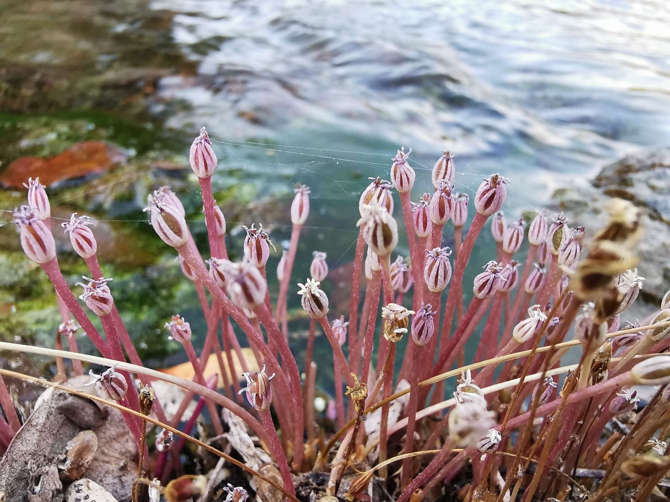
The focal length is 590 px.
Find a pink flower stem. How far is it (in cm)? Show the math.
Location: (291, 375)
Edges: (263, 304), (301, 464)
Apparent span = √((301 - 263)² + (464 - 304)²) = 164 px
Real span ≈ 1.9 cm
Depth = focal length · real span / apparent span = 590 · 1.9 / 164 = 6.8 cm
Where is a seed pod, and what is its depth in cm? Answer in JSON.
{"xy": [34, 235], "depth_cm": 6.3}
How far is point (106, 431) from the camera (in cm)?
7.8
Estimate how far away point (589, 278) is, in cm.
4.3
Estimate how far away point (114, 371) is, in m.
0.065
